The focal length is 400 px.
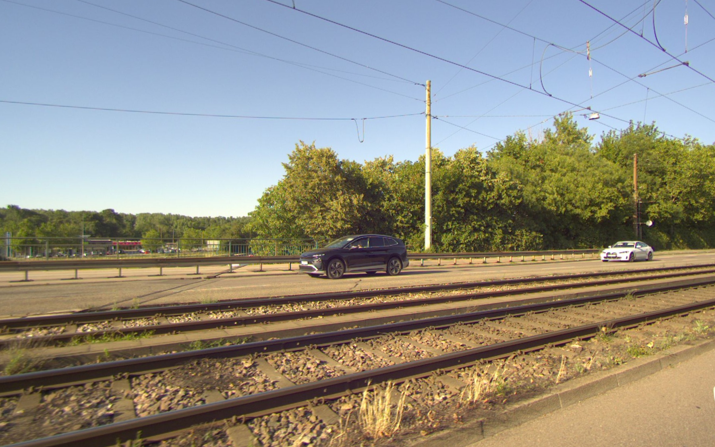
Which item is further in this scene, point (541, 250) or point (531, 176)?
point (531, 176)

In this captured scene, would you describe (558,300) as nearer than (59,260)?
Yes

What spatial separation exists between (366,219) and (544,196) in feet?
61.7

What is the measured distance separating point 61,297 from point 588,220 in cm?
4653

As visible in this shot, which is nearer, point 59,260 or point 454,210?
point 59,260

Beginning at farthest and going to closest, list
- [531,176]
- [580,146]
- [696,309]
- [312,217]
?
[580,146], [531,176], [312,217], [696,309]

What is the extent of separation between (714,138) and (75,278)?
91.9m

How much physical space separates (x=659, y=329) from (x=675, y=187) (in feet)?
240

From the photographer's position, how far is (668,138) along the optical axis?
180ft

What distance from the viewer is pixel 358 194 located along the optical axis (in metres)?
26.6

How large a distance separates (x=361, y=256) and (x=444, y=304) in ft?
27.0

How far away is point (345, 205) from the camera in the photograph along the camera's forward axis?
25.2 meters

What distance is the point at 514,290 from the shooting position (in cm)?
868

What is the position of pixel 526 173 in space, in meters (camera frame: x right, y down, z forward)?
(15.13, -4.31, 36.02)

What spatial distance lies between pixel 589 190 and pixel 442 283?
37178mm

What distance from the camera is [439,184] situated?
30.0 meters

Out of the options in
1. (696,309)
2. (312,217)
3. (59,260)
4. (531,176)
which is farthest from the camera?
(531,176)

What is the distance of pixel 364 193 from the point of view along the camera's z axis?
29.0 metres

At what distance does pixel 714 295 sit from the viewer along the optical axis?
28.7 feet

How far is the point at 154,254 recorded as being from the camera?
700 inches

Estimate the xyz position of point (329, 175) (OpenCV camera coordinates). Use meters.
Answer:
(-1.91, -3.09, 26.49)

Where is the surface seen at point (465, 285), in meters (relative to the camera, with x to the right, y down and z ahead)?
(2.83, 1.58, 10.46)

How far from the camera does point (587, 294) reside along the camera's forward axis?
8.72 meters
